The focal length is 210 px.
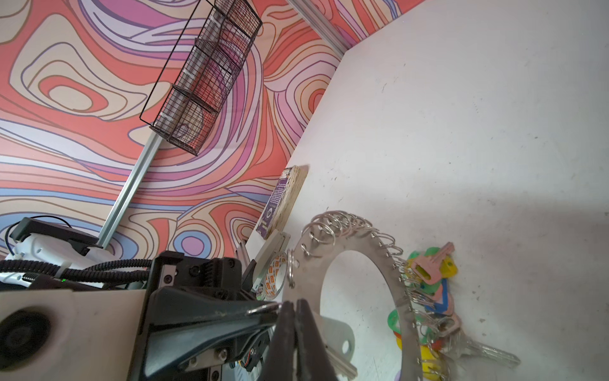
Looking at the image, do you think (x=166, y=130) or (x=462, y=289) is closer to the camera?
(x=462, y=289)

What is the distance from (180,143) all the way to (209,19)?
0.327 meters

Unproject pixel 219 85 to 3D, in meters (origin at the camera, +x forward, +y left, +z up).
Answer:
(0.612, 0.215, 0.280)

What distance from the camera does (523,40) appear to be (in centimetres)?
25.4

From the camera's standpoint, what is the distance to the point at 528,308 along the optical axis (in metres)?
0.160

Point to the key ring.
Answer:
(345, 239)

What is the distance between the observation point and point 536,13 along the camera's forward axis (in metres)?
0.257

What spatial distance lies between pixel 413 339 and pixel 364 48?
0.707 metres

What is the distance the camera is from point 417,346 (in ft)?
0.576

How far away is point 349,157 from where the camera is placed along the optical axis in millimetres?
443

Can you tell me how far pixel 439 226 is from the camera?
0.237m

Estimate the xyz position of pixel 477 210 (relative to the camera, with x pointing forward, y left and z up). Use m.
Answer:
(0.215, -0.185, -0.019)

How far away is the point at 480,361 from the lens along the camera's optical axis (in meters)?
0.168

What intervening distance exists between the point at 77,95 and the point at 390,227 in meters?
0.759

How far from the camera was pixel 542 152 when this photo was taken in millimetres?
194

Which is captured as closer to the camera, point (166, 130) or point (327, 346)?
point (327, 346)

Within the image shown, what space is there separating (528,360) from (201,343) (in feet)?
0.732

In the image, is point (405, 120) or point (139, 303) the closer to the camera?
point (139, 303)
